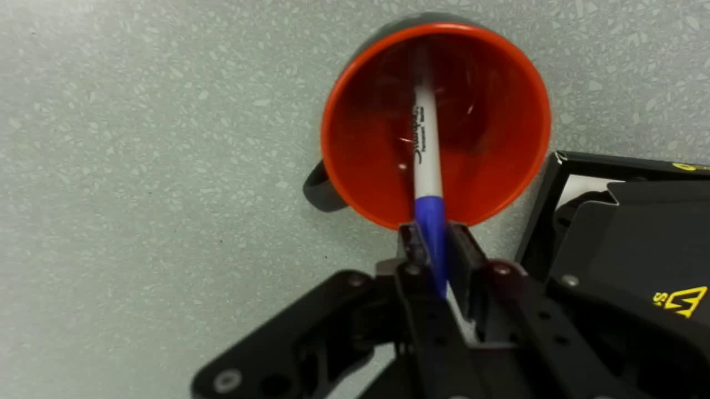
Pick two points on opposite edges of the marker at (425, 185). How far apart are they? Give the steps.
Actual size ~ 1.2 cm
Edge pixels: (414, 187), (441, 184)
Size in pixels = sqrt((441 - 414)**2 + (187 - 184)**2) = 27 px
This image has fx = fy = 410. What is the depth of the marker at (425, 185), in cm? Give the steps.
Depth = focal length * actual size / size in pixels = 410 * 1.2 / 27 = 18.2 cm
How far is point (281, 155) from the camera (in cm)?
26.8
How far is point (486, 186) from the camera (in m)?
0.199
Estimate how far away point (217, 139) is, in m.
0.265
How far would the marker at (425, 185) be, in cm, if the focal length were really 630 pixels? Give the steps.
Depth = focal length * actual size / size in pixels = 630 * 1.2 / 27 = 28.0 cm
